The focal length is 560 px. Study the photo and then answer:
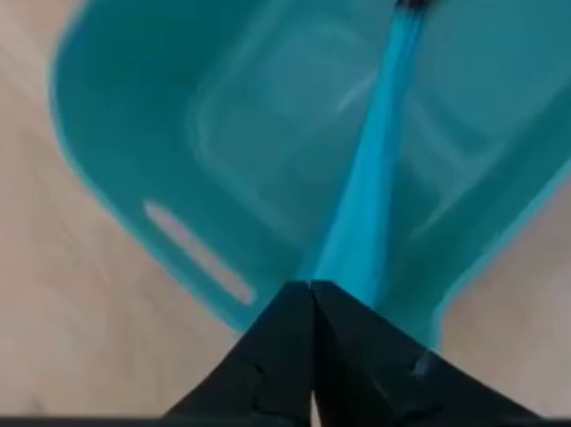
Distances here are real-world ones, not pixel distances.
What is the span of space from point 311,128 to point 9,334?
0.17m

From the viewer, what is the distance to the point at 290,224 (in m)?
0.23

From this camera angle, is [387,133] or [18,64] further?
[18,64]

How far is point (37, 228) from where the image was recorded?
0.26 meters

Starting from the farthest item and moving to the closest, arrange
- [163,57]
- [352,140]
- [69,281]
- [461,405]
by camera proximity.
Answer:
[69,281]
[352,140]
[163,57]
[461,405]

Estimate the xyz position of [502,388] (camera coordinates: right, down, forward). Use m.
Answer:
(0.084, 0.068, 0.222)

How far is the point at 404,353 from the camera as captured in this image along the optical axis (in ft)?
0.24

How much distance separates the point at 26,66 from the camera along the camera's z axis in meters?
0.26

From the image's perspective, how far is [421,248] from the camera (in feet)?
0.72

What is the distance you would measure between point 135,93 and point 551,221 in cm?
16.3

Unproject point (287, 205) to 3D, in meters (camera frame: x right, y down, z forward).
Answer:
(0.000, -0.003, 0.235)

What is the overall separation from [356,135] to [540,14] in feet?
0.27

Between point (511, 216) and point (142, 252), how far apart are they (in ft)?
0.50

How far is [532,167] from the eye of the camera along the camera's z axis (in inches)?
7.87

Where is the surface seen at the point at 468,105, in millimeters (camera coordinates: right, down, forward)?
(71, -42, 221)

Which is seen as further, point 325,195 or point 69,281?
point 69,281

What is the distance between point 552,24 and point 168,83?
14.8 cm

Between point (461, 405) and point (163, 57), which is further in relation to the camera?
point (163, 57)

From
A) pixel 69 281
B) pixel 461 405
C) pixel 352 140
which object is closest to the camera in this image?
pixel 461 405

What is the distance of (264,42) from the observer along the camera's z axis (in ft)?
0.76

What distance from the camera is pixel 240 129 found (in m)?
0.24

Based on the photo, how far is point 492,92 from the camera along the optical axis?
22.0 cm

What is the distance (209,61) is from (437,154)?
98mm
